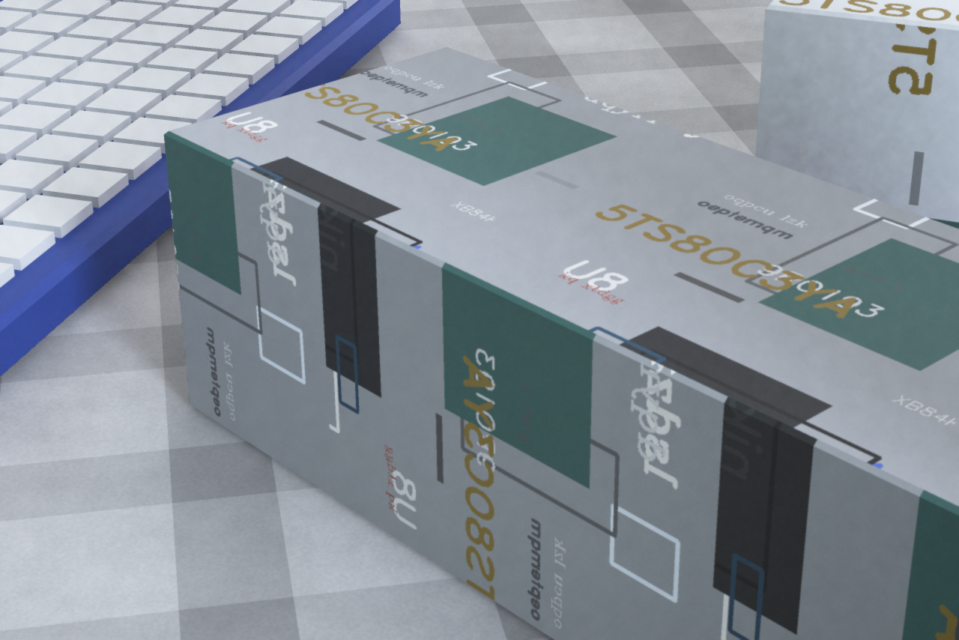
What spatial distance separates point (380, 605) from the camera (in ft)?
1.086

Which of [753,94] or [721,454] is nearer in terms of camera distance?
[721,454]

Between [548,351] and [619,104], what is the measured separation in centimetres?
27.6

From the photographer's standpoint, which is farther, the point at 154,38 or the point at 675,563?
the point at 154,38

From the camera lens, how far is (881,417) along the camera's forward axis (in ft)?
0.860

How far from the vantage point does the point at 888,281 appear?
0.990 ft

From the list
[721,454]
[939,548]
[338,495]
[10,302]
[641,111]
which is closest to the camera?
[939,548]

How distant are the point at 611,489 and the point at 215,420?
0.123 m

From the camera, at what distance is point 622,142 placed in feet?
1.174

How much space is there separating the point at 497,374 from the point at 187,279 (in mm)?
97

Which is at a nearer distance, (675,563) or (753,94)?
(675,563)

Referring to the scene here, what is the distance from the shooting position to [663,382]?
0.276 m

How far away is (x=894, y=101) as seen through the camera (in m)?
0.368

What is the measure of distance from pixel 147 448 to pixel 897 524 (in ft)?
0.602

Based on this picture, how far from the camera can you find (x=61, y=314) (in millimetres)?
428

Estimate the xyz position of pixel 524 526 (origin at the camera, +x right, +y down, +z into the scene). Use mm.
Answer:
(8, 36, 316)

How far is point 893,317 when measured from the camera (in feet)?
0.952

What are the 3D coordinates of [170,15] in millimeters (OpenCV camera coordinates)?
(-101, -100, 589)

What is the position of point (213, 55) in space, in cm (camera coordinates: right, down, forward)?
(-8.2, -8.1, 55.3)

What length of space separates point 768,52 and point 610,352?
116 mm

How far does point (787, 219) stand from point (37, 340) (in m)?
0.186

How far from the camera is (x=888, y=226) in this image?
1.054 feet

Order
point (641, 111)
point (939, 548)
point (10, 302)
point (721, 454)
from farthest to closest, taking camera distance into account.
1. point (641, 111)
2. point (10, 302)
3. point (721, 454)
4. point (939, 548)
